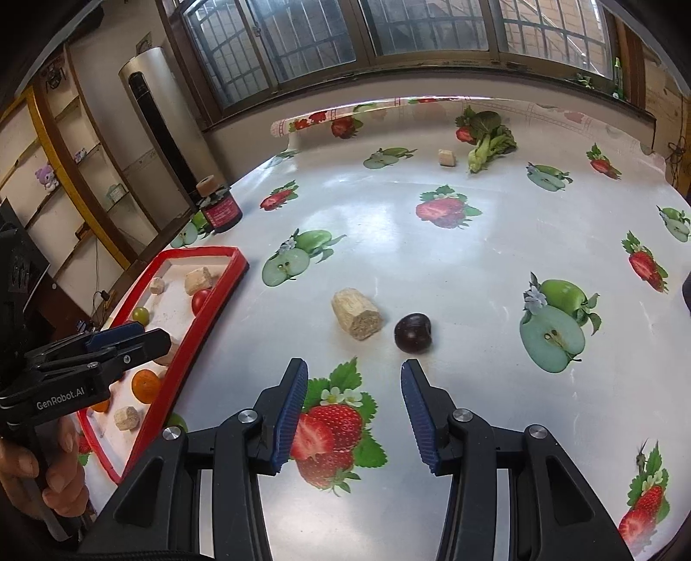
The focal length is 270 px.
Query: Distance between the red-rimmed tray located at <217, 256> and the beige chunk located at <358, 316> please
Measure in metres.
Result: My estimate is 0.227 m.
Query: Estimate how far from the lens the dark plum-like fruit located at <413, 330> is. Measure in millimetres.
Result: I'd say 172 mm.
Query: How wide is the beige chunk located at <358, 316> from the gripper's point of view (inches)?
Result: It measures about 1.1 in.
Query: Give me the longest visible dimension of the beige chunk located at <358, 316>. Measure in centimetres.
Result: I'd put the beige chunk located at <358, 316> at 4.1 cm.
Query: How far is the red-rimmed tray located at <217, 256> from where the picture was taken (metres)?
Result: The camera is 0.310 m from the red-rimmed tray located at <217, 256>.
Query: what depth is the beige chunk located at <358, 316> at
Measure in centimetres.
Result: 18.8 cm from the camera.
